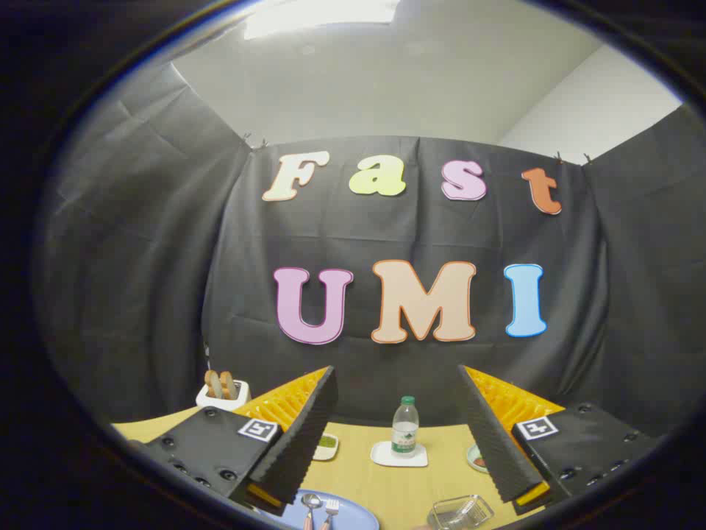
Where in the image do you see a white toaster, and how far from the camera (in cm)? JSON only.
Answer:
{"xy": [222, 392], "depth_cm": 46.1}

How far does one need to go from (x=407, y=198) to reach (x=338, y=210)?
0.272 metres

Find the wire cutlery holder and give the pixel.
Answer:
(462, 511)

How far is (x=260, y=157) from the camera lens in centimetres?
113.0

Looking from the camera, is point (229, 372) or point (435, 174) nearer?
point (229, 372)

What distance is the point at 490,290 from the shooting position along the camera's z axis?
2.342 feet

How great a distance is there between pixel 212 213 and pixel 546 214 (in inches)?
59.63

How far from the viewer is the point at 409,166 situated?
0.941 m

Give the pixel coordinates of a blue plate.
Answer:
(353,509)

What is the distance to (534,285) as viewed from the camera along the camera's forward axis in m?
0.671

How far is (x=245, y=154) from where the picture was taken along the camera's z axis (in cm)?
122.8

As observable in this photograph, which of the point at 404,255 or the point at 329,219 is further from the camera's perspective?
the point at 329,219

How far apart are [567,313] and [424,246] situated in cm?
62.4

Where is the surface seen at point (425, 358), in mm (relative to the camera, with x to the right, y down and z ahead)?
(219, 340, 686)

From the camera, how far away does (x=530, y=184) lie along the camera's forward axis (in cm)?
81.9

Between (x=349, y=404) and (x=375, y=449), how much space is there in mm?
240

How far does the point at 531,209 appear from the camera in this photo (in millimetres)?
779

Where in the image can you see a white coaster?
[398,456]

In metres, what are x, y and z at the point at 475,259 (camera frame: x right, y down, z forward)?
(0.421, -0.025, 0.757)

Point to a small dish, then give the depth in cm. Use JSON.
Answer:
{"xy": [327, 446], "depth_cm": 44.9}

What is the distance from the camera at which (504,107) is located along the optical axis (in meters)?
1.696

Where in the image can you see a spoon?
(310, 503)
